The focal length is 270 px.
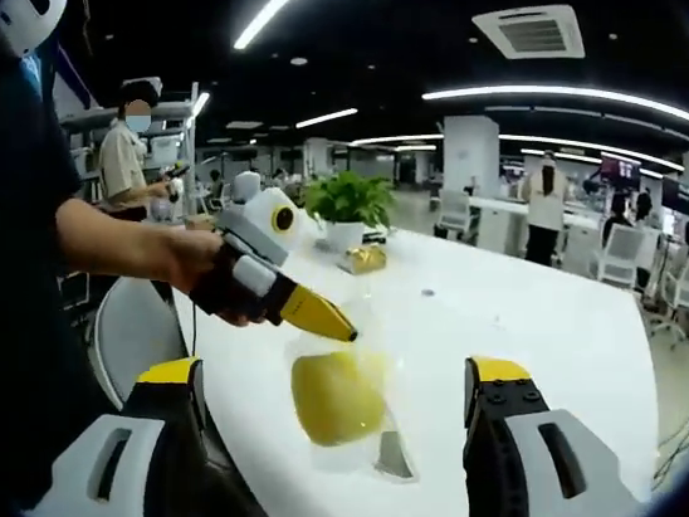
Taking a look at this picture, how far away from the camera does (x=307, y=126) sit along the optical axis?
519.4 cm

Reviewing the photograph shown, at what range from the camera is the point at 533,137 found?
167.52 inches

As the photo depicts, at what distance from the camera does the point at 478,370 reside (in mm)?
89

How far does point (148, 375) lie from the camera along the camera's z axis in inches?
3.03

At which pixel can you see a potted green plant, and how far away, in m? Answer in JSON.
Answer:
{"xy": [350, 200], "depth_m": 0.938}

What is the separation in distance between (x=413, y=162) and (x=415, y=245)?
4.82 meters

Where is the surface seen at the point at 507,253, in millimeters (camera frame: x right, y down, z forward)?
(2022, -42, 2862)

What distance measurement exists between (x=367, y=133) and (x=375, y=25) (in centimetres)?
320.2

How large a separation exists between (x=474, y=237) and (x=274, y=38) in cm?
361.7

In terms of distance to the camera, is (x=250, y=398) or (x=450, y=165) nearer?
(x=250, y=398)

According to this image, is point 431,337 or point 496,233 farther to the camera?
point 496,233

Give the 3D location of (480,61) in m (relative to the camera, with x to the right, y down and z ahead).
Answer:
(1.809, -2.510, 2.386)

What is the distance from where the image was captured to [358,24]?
2.09m

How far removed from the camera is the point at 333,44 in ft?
8.39

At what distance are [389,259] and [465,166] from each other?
482.1cm

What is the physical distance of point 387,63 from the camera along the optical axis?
2.99m

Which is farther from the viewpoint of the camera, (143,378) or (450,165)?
(450,165)

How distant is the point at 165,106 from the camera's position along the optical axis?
1.67m
